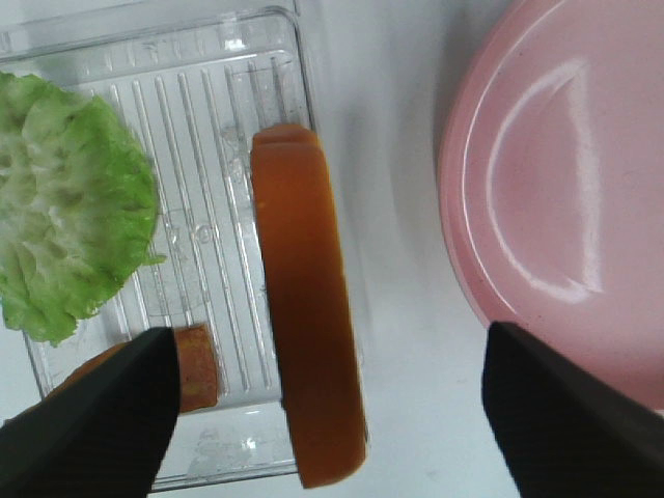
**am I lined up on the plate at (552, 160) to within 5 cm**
no

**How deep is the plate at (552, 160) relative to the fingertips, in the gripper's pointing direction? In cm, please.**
13.3

